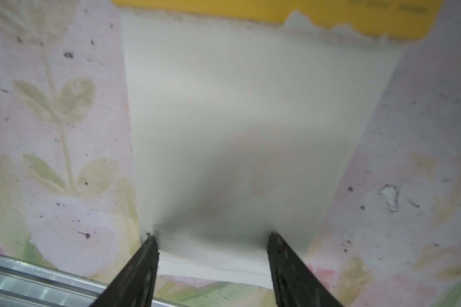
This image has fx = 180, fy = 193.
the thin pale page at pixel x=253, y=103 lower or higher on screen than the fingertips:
higher
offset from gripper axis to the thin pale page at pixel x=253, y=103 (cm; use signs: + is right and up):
(1.7, 6.8)
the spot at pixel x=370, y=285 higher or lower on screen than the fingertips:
lower
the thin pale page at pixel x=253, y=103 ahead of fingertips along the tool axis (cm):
1.3
